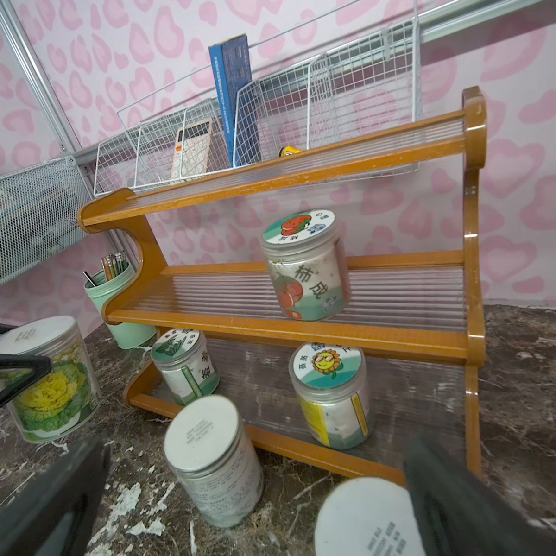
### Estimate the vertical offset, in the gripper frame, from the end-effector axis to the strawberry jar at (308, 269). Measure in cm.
down by 3.9 cm

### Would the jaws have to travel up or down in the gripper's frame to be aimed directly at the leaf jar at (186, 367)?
down

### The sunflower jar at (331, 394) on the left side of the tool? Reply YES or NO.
NO

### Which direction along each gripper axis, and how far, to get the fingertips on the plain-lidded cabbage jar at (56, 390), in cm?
left by 19.8 cm, down by 14.5 cm, forward by 16.9 cm

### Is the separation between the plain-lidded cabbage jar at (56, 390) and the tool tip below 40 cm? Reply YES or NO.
YES

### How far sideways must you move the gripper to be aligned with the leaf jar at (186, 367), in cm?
left by 9.8 cm

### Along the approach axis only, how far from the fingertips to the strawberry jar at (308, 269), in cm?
~21.1 cm

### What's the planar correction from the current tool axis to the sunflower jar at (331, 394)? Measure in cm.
right by 8.1 cm, down by 15.4 cm

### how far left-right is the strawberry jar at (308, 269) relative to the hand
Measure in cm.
right by 5.3 cm

